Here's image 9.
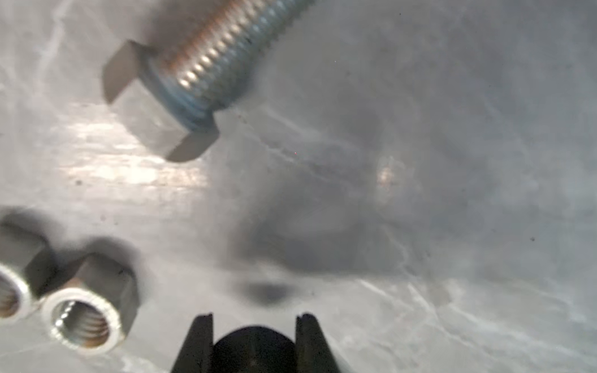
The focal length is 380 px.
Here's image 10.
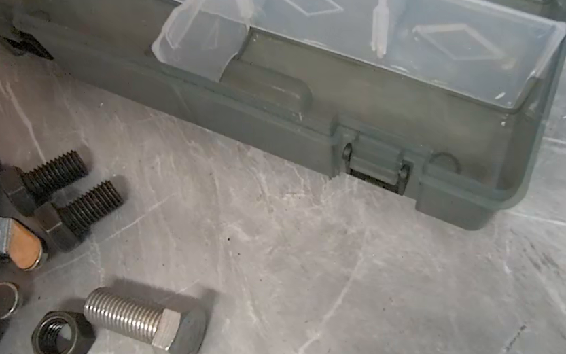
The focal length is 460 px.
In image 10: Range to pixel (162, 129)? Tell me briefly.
Around 246 mm.
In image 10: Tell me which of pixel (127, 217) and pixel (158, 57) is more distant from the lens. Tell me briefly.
Pixel (127, 217) is more distant.
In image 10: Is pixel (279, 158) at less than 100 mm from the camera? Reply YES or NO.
NO.
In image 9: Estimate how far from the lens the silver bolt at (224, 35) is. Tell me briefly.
68 mm from the camera.
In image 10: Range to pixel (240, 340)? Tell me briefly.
Looks like 198 mm.
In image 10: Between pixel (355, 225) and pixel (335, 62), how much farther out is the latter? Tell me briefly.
Pixel (335, 62) is farther by 33 mm.
